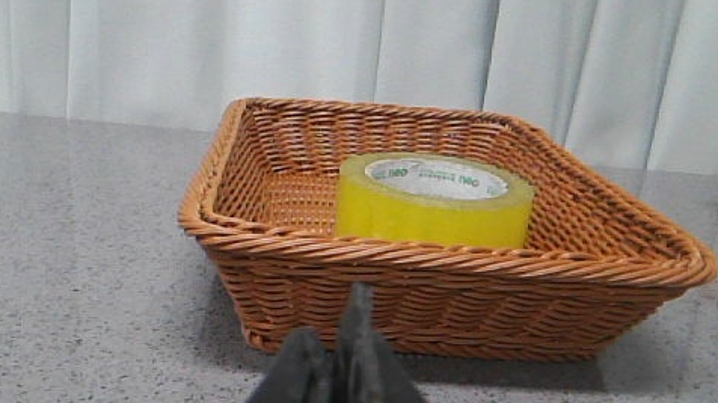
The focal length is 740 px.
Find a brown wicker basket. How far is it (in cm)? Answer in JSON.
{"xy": [311, 283], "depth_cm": 31.3}
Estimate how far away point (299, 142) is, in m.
0.611
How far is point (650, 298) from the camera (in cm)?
31.9
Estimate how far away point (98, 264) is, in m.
0.425
